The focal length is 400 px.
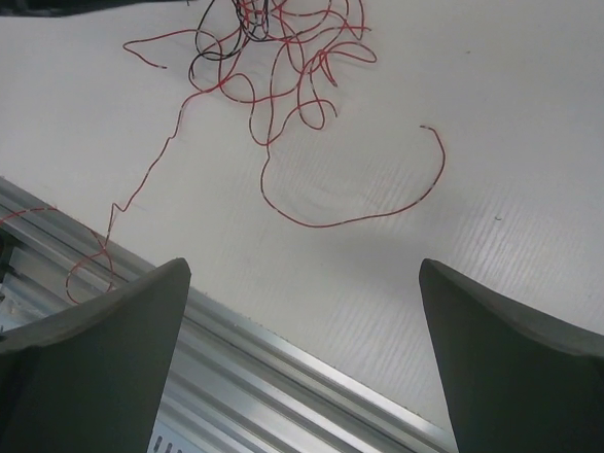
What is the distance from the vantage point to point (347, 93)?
0.314 metres

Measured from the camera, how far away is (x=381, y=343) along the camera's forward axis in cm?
31.6

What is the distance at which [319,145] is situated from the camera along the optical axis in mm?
322

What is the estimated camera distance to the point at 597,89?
268 mm

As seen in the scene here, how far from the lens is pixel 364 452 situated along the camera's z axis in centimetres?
32.0

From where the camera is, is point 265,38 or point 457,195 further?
point 265,38

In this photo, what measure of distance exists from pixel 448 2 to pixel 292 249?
22.2 cm

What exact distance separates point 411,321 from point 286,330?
10.3cm

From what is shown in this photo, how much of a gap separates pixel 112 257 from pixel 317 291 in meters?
0.203

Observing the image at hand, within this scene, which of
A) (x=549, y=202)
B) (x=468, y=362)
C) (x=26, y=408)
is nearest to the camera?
(x=26, y=408)

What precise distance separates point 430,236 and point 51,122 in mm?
375

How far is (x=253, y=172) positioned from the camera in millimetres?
339

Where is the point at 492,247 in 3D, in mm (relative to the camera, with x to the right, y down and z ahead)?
(139, 15, 289)

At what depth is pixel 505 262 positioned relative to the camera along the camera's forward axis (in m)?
0.287

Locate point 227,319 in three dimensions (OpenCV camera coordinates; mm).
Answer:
(-65, 81, 352)

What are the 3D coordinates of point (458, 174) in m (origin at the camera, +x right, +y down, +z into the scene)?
(0.116, -0.039, 0.293)

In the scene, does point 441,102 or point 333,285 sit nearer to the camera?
point 441,102

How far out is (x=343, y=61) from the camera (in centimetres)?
31.4

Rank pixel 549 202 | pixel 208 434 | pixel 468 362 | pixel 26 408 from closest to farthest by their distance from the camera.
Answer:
pixel 26 408
pixel 468 362
pixel 549 202
pixel 208 434

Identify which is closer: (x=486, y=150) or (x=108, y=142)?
(x=486, y=150)

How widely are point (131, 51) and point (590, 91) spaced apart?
1.240 ft

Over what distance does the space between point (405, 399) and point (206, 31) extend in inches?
13.87

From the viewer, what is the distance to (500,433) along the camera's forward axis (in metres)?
0.089
